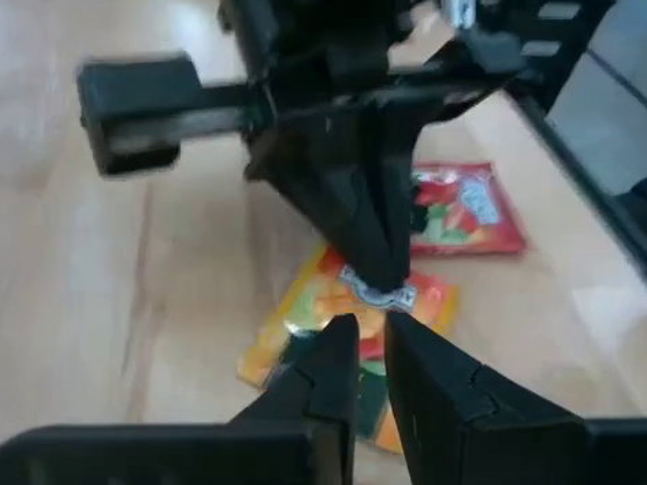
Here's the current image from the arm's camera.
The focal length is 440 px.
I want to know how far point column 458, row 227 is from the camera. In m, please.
0.212 metres.
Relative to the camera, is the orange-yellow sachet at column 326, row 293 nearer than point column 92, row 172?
Yes.
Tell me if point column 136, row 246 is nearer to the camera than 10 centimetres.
No.
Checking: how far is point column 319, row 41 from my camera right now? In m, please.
0.160 metres.
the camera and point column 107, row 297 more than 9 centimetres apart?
Yes.
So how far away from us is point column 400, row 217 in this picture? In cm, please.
17.7 centimetres.
